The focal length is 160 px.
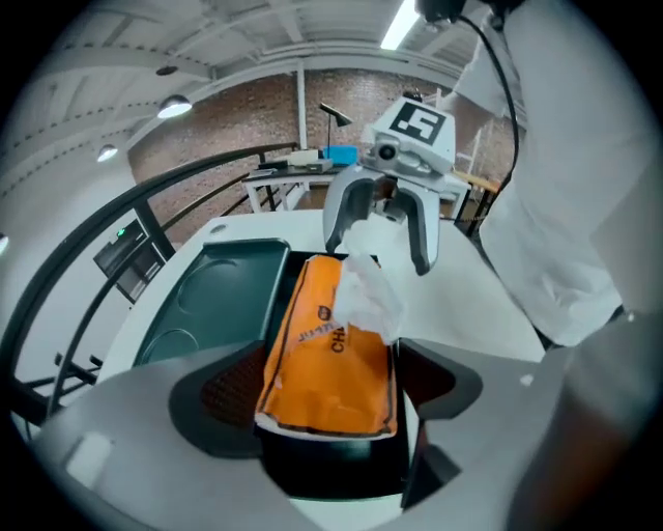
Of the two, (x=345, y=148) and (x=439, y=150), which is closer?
(x=439, y=150)

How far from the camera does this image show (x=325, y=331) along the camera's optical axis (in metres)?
0.10

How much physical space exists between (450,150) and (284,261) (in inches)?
8.77

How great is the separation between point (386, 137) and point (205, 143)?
4.40 m

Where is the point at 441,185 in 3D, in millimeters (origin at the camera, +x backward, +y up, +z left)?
(-142, 89, -123)

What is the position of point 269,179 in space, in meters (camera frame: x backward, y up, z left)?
(-1.043, 0.638, 0.465)

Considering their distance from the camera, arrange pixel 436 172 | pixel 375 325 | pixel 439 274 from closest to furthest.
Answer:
pixel 375 325
pixel 436 172
pixel 439 274

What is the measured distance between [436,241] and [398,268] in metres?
0.14

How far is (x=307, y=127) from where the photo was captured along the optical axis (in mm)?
2341

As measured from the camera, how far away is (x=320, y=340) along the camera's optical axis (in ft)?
0.32

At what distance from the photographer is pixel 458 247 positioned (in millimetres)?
316

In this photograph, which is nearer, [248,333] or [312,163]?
[248,333]

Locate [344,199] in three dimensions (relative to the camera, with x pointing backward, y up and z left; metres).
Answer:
(-0.161, 0.071, -0.013)

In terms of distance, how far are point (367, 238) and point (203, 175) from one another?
4.58 m

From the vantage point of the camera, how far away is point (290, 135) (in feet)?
8.06

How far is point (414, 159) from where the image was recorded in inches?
5.52

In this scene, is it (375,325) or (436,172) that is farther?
(436,172)

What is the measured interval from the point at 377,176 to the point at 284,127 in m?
3.47

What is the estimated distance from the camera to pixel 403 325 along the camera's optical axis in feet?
0.64

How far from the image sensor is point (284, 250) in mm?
200

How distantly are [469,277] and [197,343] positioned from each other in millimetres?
419

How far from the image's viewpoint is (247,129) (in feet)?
7.52

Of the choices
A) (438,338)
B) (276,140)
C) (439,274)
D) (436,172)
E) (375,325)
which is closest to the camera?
(375,325)
